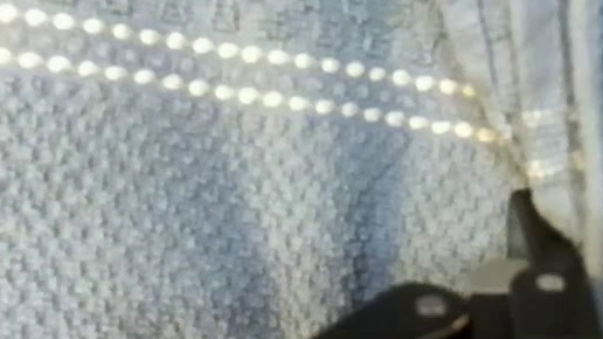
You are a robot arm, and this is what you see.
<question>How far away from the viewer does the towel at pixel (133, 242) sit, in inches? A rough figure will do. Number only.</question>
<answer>7</answer>
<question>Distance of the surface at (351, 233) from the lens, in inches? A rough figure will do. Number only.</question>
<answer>7</answer>
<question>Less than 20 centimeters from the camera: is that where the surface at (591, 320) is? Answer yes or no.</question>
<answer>yes</answer>
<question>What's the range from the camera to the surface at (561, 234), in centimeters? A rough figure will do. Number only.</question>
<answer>15</answer>
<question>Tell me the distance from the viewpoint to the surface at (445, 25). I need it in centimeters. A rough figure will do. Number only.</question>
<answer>16</answer>
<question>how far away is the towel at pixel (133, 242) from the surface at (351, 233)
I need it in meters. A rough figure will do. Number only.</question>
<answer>0.04</answer>
